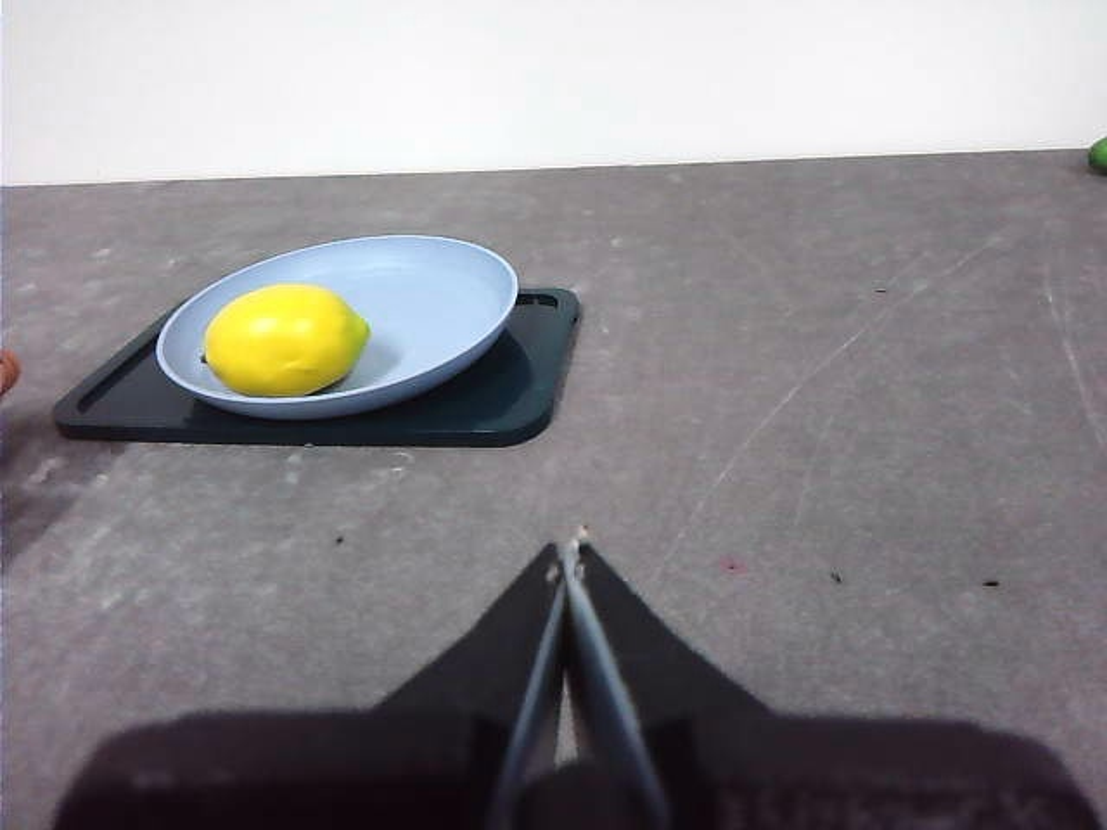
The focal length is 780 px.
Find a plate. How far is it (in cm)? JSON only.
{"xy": [436, 294], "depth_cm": 49.0}
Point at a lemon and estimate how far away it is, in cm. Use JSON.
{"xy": [289, 338], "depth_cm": 37.7}
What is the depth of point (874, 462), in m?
0.340
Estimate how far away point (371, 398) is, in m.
0.378
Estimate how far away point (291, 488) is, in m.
0.359
